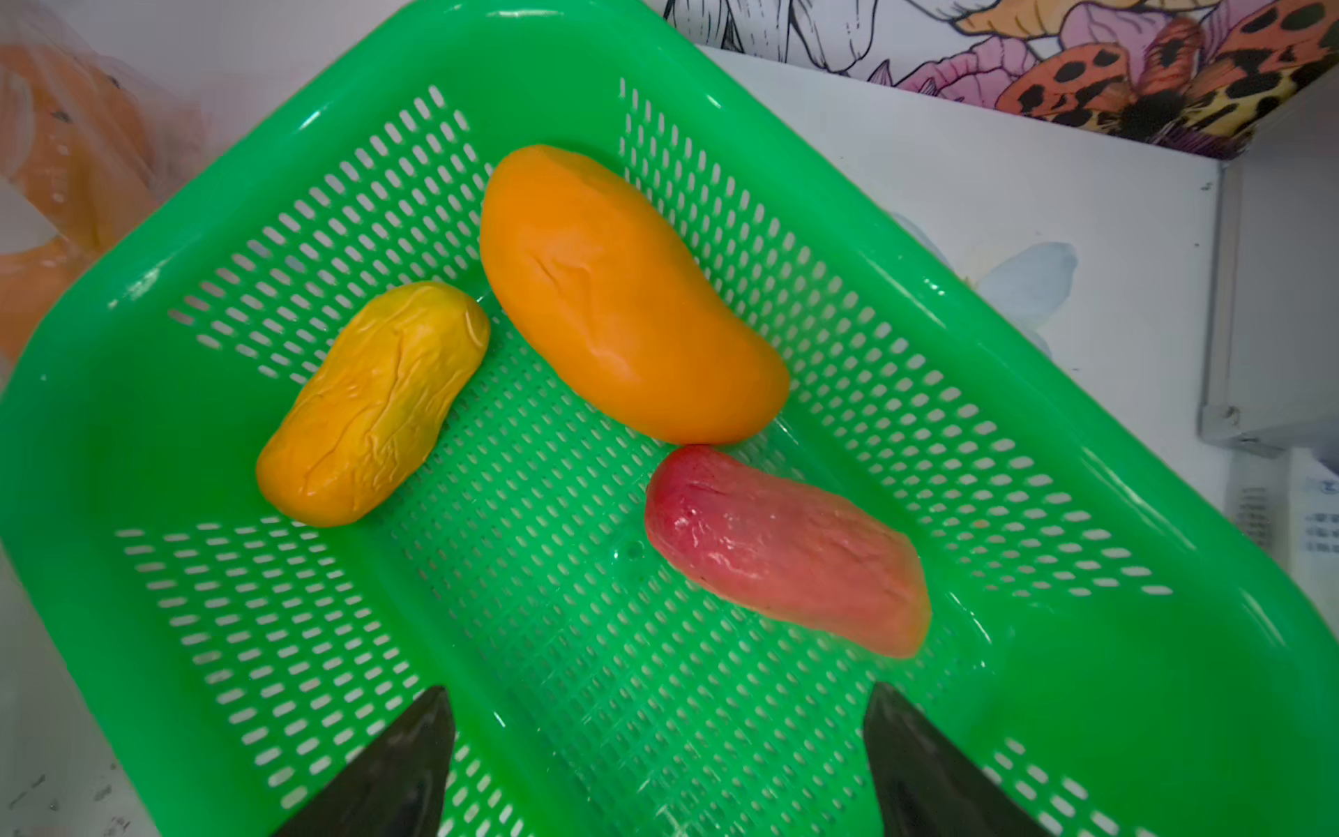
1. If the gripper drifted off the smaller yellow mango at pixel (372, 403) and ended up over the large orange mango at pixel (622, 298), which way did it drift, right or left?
right
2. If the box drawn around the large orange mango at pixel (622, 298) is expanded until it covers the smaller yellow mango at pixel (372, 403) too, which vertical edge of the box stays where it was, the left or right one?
right
